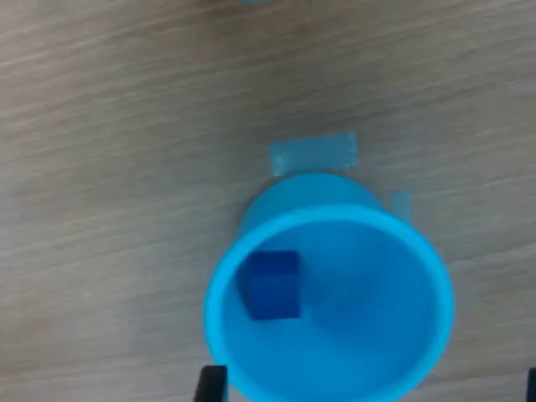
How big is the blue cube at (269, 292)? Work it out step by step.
Actual size ≈ 3.4 cm
Opposite edges: (268, 252), (270, 319)
Apparent size = √((270 − 268)² + (319 − 252)²) = 67 px
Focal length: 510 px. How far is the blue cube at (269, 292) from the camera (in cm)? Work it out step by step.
Depth = focal length × actual size ÷ apparent size = 510 × 3.4 ÷ 67 = 25.9 cm
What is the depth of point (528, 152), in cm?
25.9
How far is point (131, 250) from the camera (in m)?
0.28
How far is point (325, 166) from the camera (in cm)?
26.2
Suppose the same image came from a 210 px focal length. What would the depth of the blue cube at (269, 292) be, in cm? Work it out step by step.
Depth = focal length × actual size ÷ apparent size = 210 × 3.4 ÷ 67 = 10.7 cm
